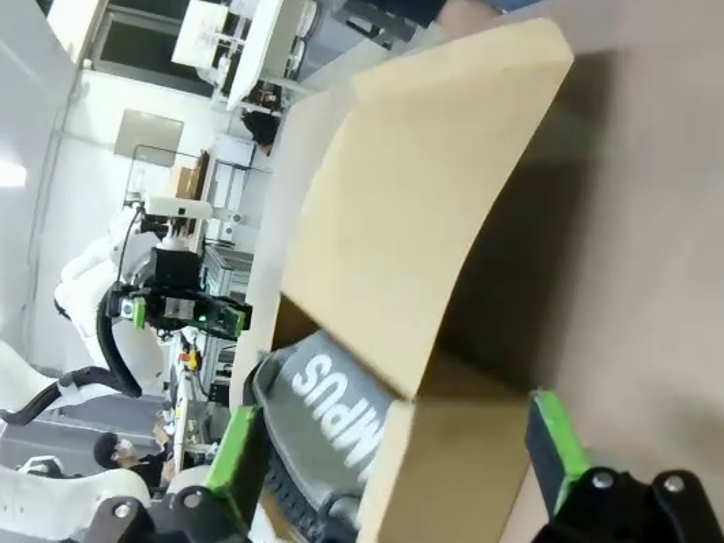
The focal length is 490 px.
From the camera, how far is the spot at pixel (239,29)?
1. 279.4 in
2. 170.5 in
2
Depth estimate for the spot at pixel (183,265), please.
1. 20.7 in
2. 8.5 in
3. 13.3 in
1
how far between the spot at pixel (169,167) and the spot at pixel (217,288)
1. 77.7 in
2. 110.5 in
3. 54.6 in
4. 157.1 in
4
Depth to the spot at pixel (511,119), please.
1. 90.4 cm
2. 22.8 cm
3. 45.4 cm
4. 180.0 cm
2
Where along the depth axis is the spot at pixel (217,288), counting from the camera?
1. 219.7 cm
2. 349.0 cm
1
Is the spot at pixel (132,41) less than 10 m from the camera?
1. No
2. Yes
2
